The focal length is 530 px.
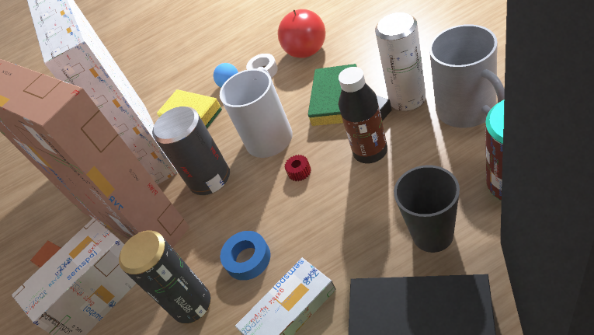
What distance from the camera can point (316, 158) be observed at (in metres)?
0.754

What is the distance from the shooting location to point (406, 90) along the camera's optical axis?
2.393ft

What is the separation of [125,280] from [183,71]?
440 mm

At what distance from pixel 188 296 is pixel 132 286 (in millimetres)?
133

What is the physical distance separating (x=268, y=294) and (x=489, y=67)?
1.242 ft

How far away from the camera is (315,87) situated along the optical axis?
813 millimetres

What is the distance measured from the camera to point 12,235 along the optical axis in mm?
827

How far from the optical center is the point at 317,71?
83.5cm

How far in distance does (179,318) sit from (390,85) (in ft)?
1.343

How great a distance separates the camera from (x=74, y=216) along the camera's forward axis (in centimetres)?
81.5

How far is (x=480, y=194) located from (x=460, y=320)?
179mm

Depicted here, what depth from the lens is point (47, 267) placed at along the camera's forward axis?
65.2cm

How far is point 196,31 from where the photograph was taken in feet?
3.460

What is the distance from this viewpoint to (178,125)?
2.262 feet

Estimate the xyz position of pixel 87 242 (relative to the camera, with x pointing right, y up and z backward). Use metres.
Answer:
(-0.263, -0.094, -0.661)

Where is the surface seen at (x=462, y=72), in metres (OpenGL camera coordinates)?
(0.198, 0.114, -0.645)

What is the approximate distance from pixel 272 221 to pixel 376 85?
27.1 centimetres

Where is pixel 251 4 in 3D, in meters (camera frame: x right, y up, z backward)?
(-0.089, 0.323, -1.061)
